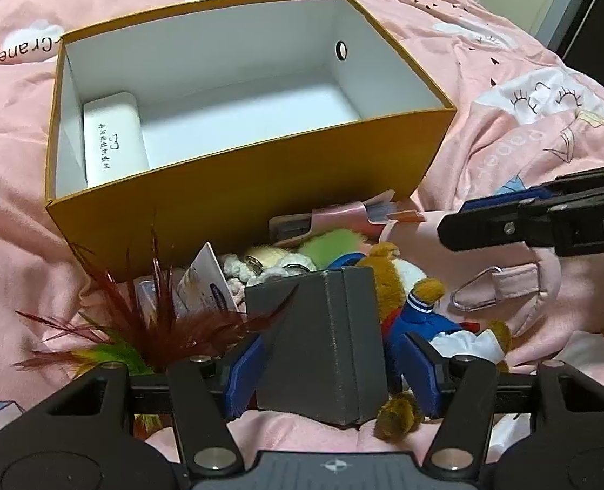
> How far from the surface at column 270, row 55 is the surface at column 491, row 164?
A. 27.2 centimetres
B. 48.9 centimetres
A. 27.2 centimetres
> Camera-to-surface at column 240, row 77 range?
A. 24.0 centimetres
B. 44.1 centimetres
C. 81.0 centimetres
B. 44.1 centimetres
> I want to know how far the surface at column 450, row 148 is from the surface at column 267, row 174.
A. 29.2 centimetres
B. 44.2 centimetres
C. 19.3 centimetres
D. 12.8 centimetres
C. 19.3 centimetres
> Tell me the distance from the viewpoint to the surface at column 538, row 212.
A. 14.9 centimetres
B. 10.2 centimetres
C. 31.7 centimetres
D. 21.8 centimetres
A. 14.9 centimetres
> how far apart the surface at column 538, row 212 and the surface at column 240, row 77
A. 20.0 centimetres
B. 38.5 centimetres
B. 38.5 centimetres
